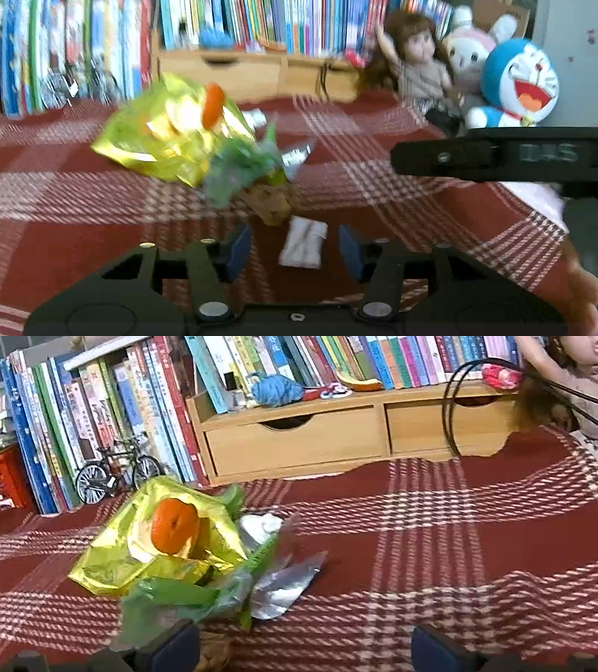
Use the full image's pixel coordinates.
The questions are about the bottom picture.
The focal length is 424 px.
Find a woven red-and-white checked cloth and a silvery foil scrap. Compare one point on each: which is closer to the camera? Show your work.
Woven red-and-white checked cloth: pixel (456, 527), depth ≈ 34.3 cm
Silvery foil scrap: pixel (285, 587), depth ≈ 30.0 cm
Comparison: 30.0 < 34.3
Answer: silvery foil scrap
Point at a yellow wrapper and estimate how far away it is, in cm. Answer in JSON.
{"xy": [155, 550], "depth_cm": 31.3}
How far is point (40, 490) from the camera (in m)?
0.637
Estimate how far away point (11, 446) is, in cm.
59.5
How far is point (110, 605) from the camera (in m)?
0.341
